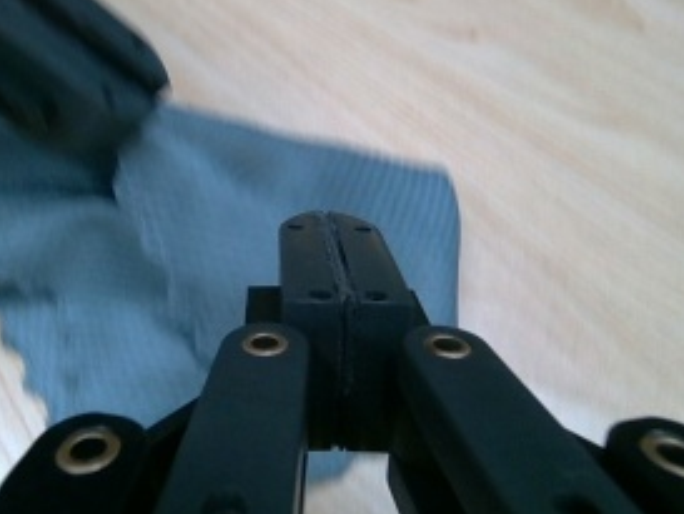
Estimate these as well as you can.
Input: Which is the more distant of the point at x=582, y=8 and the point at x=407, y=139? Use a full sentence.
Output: Looking at the point at x=582, y=8 and the point at x=407, y=139, the one further back is the point at x=582, y=8.
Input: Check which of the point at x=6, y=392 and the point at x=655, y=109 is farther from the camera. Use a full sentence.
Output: In this photo, of the point at x=6, y=392 and the point at x=655, y=109, the more distant one is the point at x=655, y=109.
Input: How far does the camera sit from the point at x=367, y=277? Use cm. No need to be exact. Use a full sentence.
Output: Looking through the camera, the point at x=367, y=277 is about 8 centimeters away.
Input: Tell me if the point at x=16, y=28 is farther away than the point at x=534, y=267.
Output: Nope
